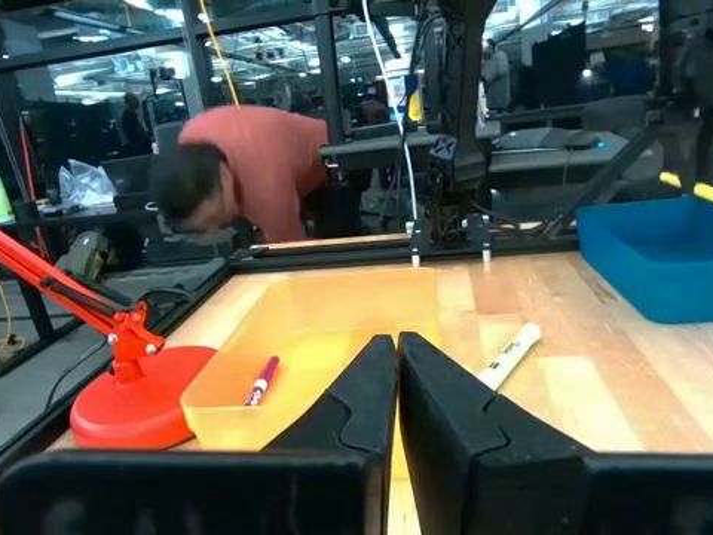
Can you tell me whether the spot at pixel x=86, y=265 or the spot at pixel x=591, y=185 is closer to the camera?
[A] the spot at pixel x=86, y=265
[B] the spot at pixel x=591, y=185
B
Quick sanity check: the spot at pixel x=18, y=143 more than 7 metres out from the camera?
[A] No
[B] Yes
A
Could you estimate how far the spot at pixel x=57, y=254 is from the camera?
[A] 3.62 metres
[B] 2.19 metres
A
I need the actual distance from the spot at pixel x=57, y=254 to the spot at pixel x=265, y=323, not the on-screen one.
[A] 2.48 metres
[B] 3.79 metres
B
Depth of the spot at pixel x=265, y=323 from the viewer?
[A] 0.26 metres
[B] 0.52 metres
B
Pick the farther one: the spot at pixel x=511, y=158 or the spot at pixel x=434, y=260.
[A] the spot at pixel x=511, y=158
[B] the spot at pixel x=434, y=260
A
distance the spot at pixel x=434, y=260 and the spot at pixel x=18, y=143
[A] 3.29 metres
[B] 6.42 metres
A
